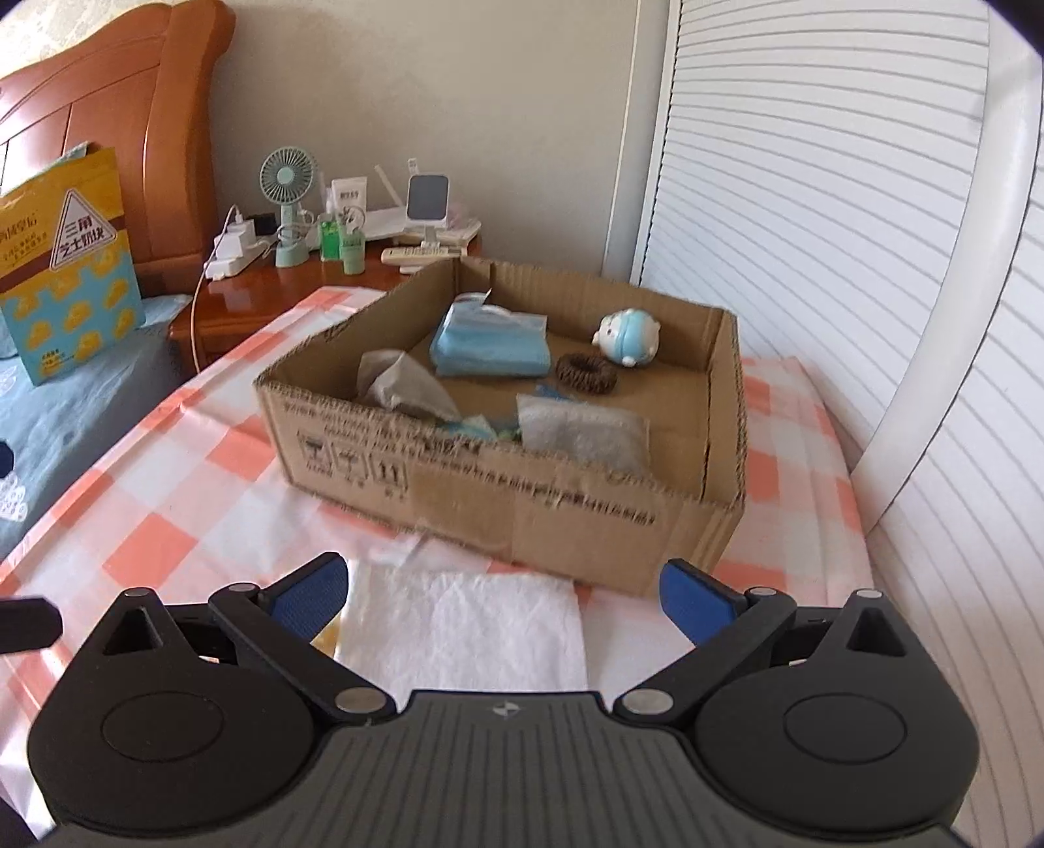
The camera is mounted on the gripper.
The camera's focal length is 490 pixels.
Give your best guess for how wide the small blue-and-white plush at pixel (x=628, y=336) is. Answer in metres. 0.050 metres.
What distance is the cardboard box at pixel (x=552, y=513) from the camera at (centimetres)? 21.4 centimetres.
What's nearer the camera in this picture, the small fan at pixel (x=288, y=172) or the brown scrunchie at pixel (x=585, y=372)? The brown scrunchie.
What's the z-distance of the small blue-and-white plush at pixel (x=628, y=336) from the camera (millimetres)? 361 millimetres.
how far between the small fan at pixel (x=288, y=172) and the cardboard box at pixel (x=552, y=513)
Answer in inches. 30.1 inches.
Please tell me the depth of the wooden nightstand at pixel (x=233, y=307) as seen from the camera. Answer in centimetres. 62.1 centimetres.
